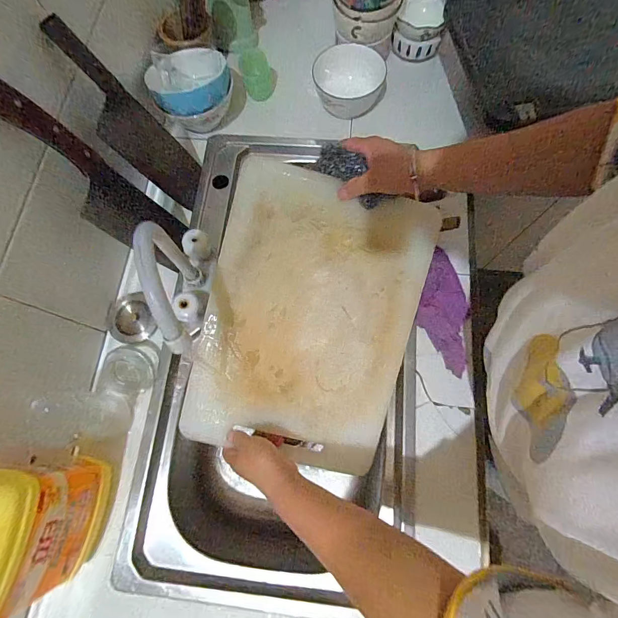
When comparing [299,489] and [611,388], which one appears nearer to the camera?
[611,388]

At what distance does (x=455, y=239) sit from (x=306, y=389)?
33.8cm

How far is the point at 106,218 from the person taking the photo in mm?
461

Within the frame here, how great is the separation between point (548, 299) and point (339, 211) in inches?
10.35

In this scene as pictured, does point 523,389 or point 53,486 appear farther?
point 53,486

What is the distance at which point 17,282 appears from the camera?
18.26 inches

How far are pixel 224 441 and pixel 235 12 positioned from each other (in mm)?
788

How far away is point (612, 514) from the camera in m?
0.199

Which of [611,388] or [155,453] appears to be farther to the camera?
[155,453]

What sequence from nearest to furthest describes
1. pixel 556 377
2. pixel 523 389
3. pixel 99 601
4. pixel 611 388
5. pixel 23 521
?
pixel 611 388 < pixel 556 377 < pixel 523 389 < pixel 23 521 < pixel 99 601

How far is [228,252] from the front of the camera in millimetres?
466

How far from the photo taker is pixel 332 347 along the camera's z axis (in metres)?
0.477

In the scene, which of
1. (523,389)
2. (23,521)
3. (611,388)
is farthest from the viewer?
(23,521)

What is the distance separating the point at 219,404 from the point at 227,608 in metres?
0.266

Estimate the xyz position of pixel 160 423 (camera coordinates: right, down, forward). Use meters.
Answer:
(-0.237, 0.183, 0.546)

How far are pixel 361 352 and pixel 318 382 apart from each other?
0.074 m

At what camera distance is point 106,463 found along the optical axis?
1.621 ft

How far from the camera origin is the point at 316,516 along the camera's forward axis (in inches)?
13.71

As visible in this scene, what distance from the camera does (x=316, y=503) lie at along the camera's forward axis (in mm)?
358

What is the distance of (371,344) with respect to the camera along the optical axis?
48.0cm

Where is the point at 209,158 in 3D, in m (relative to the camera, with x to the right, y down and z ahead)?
(-0.196, -0.296, 0.671)

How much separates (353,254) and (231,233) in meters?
0.169

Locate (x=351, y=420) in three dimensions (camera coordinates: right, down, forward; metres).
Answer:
(0.060, 0.159, 0.486)
